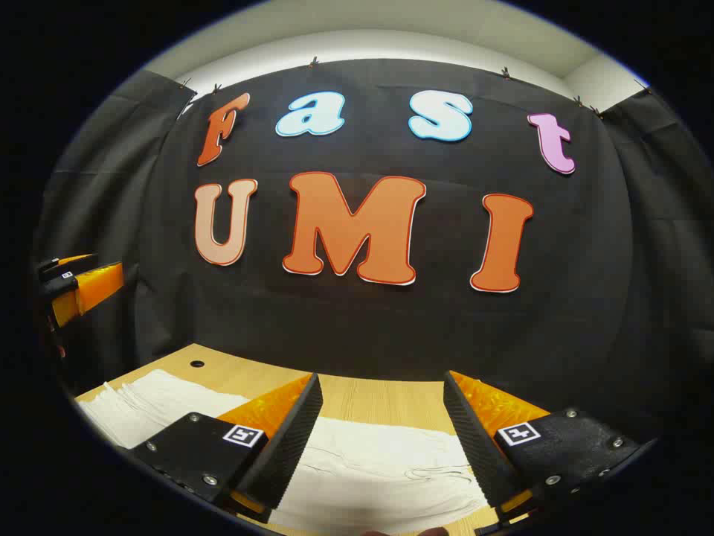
* **camera-to-booth wall at (378, 320) distance (mm):** 641
* **the light wooden desk at (378, 398) distance to camera (mm):** 582
* **distance between pixel (430, 237) and the light wooden desk at (378, 398) (mm):** 528
* **depth to pixel (430, 237) (mm):** 576
* **pixel (297, 110) depth value (mm):** 546
* **pixel (458, 198) range from camera (mm):** 546
